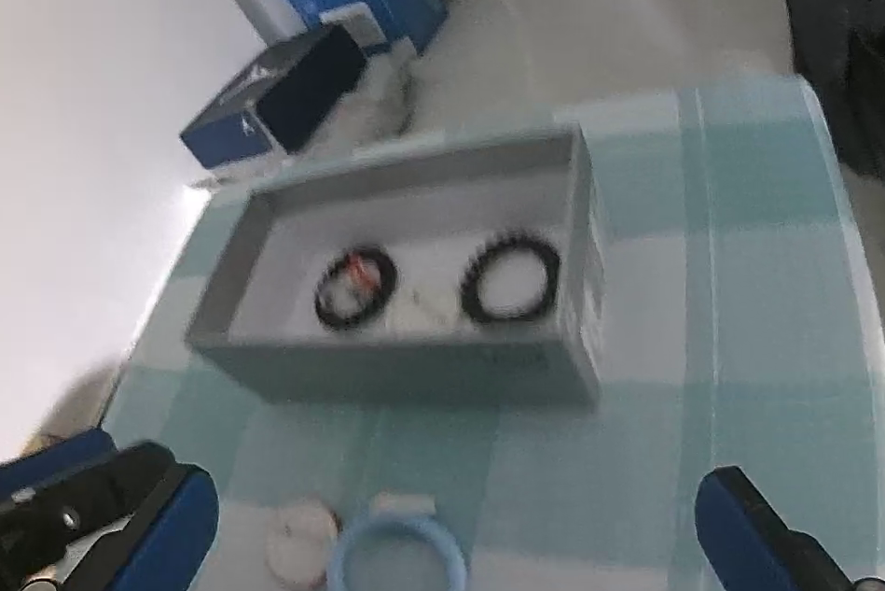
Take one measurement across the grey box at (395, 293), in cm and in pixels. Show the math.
Real size ~ 11.3 cm
Opposite edges: (395, 158), (395, 402)
Size in the image = 402 - 158 = 244 px
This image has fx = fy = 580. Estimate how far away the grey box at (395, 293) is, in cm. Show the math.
Distance = focal length * real size / size in the image = 580 * 11.3 / 244 = 26.9 cm
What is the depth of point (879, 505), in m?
0.15
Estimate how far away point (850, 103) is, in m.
0.35
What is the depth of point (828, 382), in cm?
18.2
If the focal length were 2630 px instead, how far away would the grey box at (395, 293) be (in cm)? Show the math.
Distance = focal length * real size / size in the image = 2630 * 11.3 / 244 = 121.8 cm
